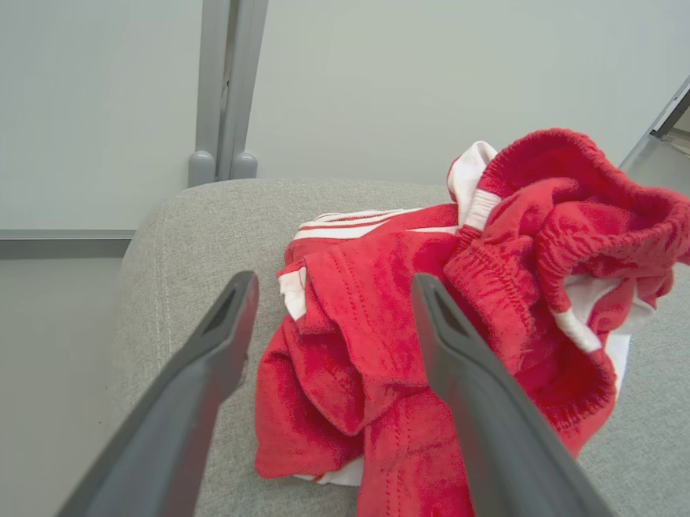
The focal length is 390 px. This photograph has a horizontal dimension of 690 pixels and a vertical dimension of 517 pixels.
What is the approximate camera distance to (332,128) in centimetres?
63.7

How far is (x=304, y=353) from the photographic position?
0.156m

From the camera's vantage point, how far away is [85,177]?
21.17 inches

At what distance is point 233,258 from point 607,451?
258mm

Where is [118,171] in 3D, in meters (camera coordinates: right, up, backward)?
(-0.339, 0.131, -0.550)

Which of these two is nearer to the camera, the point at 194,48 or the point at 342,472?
the point at 342,472

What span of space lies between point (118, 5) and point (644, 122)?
107.5 centimetres

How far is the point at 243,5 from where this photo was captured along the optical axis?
18.58 inches

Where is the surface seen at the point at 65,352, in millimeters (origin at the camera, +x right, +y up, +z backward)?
(-392, -132, -512)

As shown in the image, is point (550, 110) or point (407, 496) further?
point (550, 110)

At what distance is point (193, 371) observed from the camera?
7.4 centimetres

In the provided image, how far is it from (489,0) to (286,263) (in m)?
0.575

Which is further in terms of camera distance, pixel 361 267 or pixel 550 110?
pixel 550 110

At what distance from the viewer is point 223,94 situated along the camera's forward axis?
541 mm

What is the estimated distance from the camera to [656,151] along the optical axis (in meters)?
3.302

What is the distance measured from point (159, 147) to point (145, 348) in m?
0.414

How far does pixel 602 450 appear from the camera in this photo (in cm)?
22.5

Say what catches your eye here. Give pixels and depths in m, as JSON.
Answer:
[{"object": "clothing", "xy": [495, 297], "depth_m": 0.119}]
